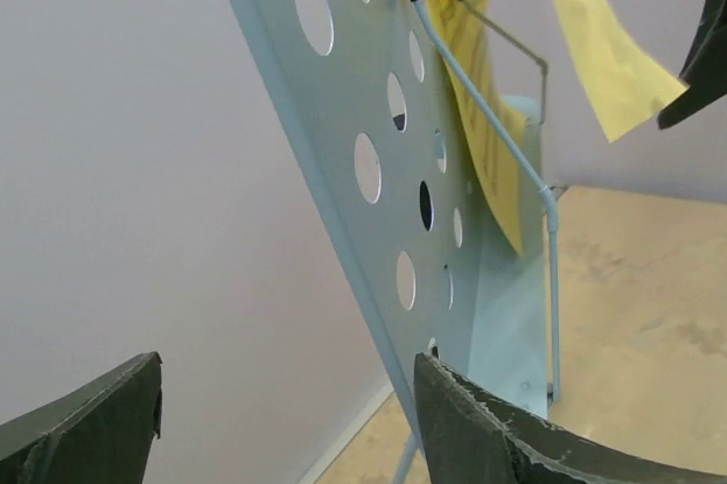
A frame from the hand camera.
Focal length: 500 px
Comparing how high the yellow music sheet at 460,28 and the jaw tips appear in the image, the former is higher.
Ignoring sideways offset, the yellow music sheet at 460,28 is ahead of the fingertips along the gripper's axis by 25 centimetres.
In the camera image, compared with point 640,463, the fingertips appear higher.
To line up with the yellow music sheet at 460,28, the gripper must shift right.
